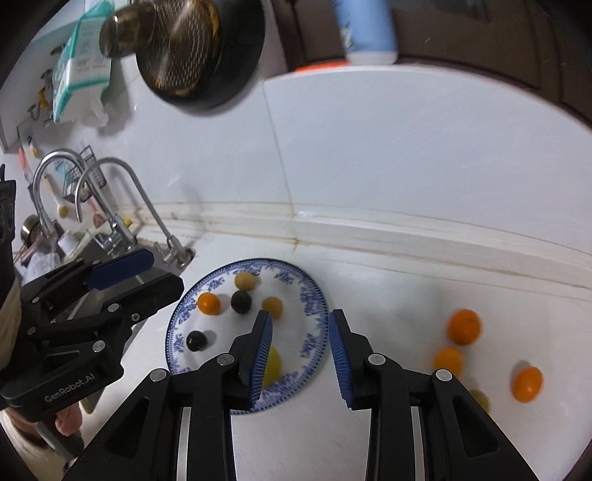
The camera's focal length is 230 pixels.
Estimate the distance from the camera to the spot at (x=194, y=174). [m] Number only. 0.383
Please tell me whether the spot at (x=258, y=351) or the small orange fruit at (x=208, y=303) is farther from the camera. small orange fruit at (x=208, y=303)
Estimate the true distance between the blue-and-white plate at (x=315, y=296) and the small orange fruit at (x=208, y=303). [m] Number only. 0.139
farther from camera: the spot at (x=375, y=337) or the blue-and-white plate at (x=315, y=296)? blue-and-white plate at (x=315, y=296)
